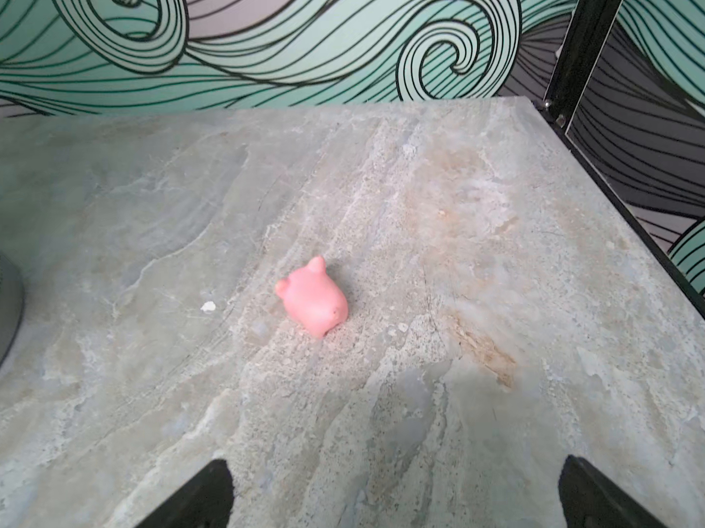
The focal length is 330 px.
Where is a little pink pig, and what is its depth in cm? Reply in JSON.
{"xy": [313, 296], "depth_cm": 18.6}
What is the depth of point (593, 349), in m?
0.20
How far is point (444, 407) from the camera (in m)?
0.17
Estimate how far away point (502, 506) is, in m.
0.15
